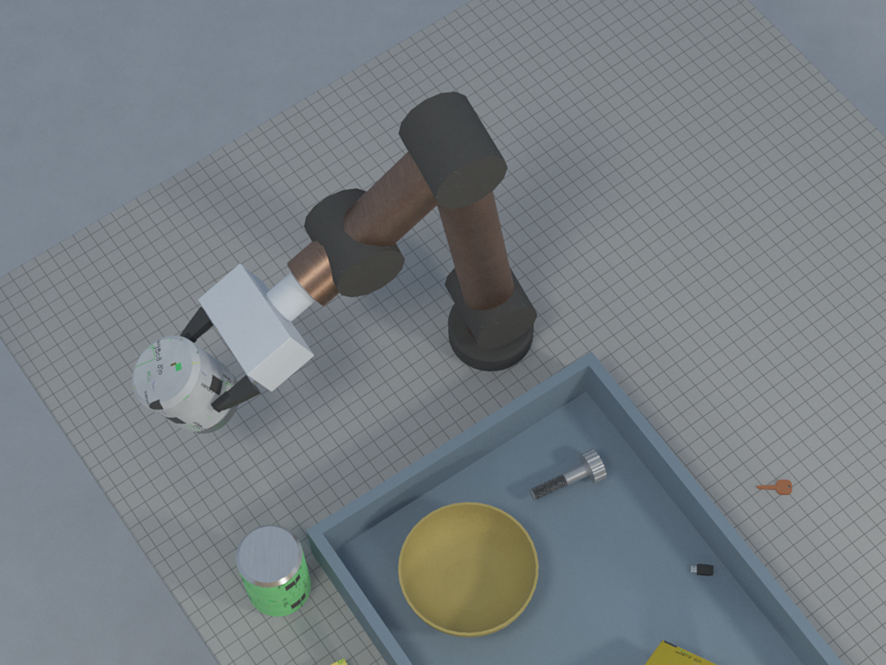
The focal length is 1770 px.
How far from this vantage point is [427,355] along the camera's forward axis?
7.178ft

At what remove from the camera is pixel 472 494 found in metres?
2.098

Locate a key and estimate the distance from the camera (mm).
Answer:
(779, 487), 2092 mm

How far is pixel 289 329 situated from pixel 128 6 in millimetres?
1565

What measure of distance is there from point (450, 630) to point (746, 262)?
62.7 cm

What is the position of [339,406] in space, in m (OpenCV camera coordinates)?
(-0.127, 0.090, 2.160)

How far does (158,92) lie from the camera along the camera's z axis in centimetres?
319.4

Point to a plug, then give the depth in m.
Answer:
(702, 570), 2.040 m

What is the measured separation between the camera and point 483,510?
2036 millimetres

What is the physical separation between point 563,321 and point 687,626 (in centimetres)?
41.6

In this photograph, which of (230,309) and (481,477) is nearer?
(230,309)

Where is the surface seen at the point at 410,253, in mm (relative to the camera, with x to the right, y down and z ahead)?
(-41, -100, 2256)

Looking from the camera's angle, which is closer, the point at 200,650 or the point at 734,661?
the point at 734,661

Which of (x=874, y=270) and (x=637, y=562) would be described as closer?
(x=637, y=562)

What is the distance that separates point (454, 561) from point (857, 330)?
58.3 centimetres

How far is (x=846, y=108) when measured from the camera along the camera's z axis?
2339 millimetres

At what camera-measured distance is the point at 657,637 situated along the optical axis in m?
2.012

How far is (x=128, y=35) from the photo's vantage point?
10.681 feet

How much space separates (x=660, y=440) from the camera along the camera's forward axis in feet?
6.711
